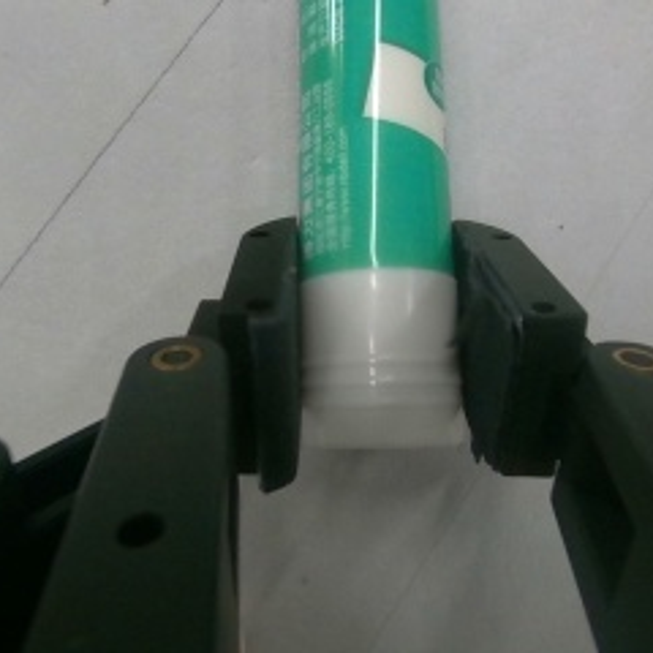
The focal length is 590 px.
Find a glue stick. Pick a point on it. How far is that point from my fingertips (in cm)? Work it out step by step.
Where the fingertips would meet: at (361, 301), depth: about 10.8 cm
Glue stick: at (379, 371), depth: about 7.6 cm
Ahead = object depth - fingertip depth = 7.6 - 10.8 = -3.2 cm
Right of the fingertips: about 0.1 cm
Down from the fingertips: about 1.0 cm
Straight-line distance = sqrt(ahead^2 + right^2 + down^2) = sqrt((-3.2)^2 + 0.1^2 + 1.0^2) = 3.4 cm
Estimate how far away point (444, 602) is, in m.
0.104
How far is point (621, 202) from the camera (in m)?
0.114
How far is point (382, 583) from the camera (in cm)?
10.4
